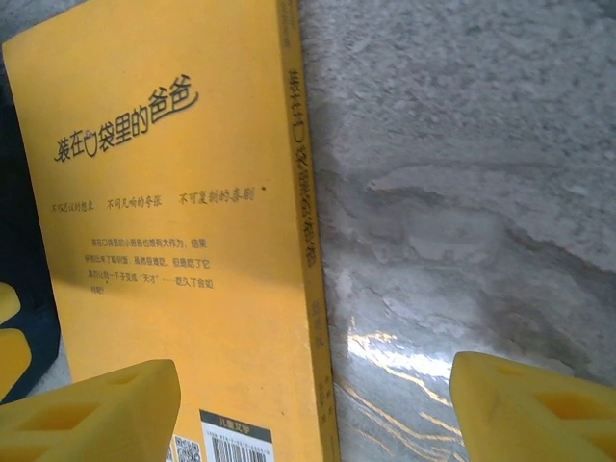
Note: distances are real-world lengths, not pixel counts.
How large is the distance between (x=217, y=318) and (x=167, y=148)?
0.062m

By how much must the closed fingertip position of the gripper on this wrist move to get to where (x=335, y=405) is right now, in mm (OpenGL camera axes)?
(8, -26, -38)

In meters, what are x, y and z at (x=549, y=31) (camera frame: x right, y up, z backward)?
(0.054, 0.045, -0.084)

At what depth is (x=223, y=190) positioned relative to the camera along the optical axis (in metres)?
0.122

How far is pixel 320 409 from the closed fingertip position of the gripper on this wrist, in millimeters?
37

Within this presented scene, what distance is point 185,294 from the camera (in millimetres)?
139

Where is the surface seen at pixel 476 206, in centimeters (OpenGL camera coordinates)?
(4.4, 0.6, -9.8)

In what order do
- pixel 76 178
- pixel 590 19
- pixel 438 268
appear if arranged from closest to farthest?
pixel 590 19, pixel 438 268, pixel 76 178

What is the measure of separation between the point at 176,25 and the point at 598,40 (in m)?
0.115

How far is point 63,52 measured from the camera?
15.1 centimetres

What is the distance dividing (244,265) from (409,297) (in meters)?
0.053

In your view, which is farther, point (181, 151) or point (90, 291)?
point (90, 291)

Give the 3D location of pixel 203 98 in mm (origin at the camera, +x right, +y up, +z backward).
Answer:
(-34, 42, -119)

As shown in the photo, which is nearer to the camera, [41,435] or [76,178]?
[41,435]

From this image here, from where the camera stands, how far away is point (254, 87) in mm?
109

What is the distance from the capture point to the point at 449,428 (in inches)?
4.47

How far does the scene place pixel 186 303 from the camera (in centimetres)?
14.0

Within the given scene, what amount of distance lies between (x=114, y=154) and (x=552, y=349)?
160mm

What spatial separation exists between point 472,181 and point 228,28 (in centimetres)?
8.2

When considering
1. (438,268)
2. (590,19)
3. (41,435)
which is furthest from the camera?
(438,268)

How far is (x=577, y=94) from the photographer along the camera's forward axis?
8.4 cm

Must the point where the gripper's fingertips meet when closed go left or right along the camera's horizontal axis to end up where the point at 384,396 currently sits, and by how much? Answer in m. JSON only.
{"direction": "right", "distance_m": 0.023}

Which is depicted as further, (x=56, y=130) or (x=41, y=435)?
(x=56, y=130)

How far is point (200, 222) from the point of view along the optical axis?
12.9 centimetres

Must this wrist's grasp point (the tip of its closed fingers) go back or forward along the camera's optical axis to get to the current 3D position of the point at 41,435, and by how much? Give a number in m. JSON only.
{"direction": "back", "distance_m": 0.034}

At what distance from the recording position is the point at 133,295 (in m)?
0.156

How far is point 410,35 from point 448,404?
106 millimetres
